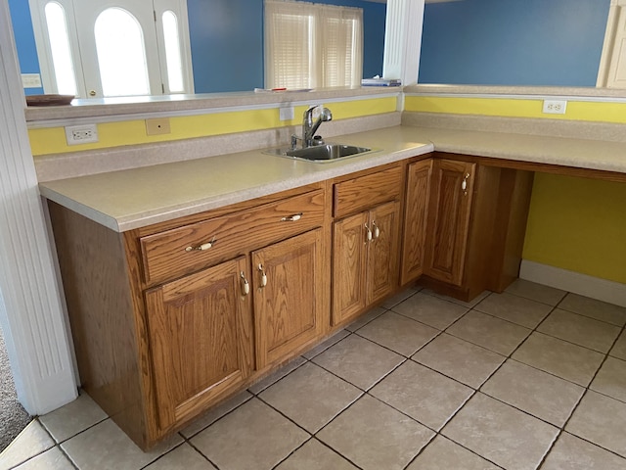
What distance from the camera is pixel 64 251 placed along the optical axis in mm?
1677

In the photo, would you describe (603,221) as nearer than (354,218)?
No

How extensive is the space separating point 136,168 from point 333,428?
4.07ft

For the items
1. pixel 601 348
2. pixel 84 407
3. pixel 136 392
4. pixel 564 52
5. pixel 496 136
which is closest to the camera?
pixel 136 392

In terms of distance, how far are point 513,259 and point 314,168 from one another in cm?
155

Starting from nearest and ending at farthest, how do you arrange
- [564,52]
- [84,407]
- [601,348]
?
[84,407] < [601,348] < [564,52]

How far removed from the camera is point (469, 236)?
8.13 feet

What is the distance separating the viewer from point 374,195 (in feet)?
7.12

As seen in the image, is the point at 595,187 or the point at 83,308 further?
the point at 595,187

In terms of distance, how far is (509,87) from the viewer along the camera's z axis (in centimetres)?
270

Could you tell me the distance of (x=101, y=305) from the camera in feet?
5.16

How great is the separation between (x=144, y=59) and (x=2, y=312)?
3450mm

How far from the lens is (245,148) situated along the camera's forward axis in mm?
2258

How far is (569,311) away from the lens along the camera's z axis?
8.34 ft

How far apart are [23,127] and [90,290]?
0.57 meters

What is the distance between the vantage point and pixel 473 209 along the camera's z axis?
2430 mm

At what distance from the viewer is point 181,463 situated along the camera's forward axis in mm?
1579

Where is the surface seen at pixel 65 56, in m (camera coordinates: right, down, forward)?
(-2.11, -1.52, 4.05)

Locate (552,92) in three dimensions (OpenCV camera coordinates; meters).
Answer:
(1.29, -0.77, 2.56)

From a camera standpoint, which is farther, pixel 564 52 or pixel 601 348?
pixel 564 52

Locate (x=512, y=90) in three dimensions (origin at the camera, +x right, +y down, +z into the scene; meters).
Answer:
(1.12, -0.81, 2.69)

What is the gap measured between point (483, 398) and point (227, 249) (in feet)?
3.86

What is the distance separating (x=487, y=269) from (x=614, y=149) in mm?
875
